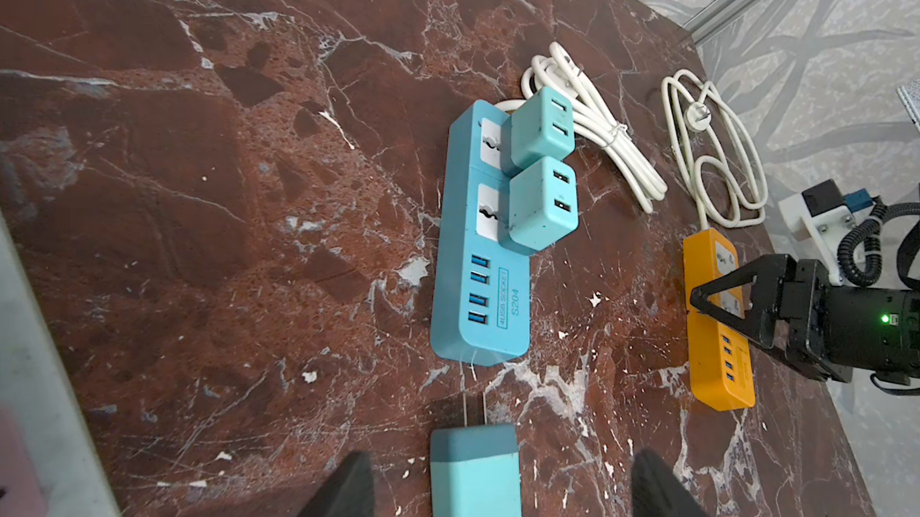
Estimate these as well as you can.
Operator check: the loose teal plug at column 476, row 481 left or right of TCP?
left

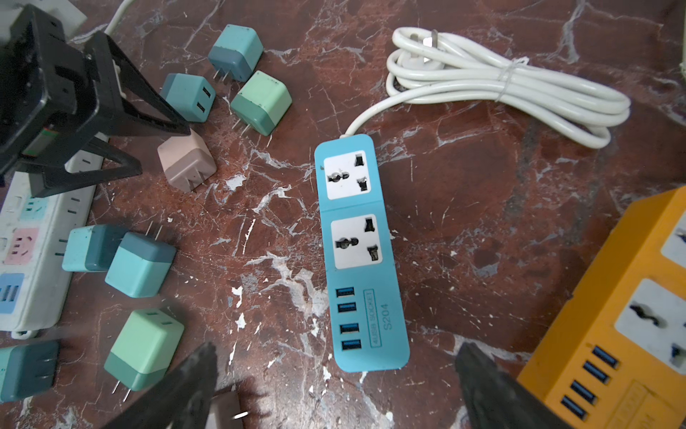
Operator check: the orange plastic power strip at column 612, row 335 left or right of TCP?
right

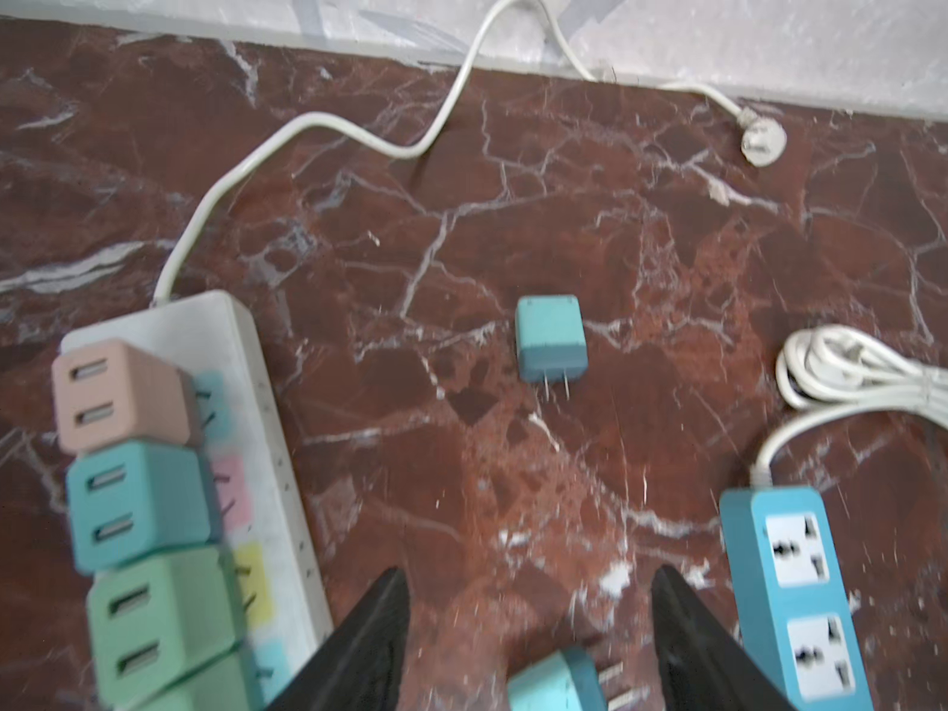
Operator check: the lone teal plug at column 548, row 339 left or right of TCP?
right

